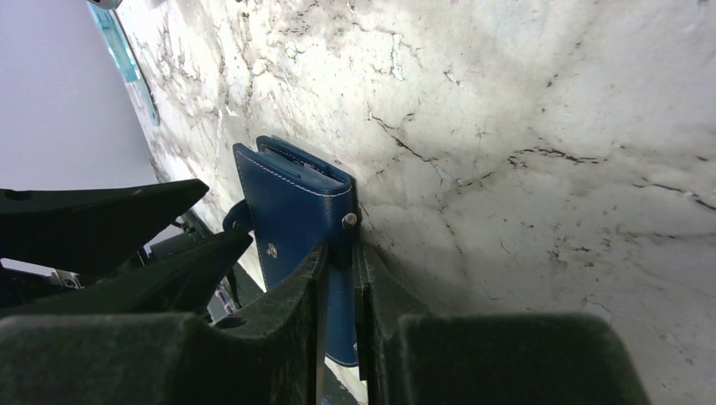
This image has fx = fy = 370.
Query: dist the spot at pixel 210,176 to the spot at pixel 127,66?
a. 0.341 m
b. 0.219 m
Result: b
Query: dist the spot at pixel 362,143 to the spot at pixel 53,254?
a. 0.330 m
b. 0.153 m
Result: b
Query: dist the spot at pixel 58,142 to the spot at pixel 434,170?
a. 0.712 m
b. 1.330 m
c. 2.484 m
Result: a
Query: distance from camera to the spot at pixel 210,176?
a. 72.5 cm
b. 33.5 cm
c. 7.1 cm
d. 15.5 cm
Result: b
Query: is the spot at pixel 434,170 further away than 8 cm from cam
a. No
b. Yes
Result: b
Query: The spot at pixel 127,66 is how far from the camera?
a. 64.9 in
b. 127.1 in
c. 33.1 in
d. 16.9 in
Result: d
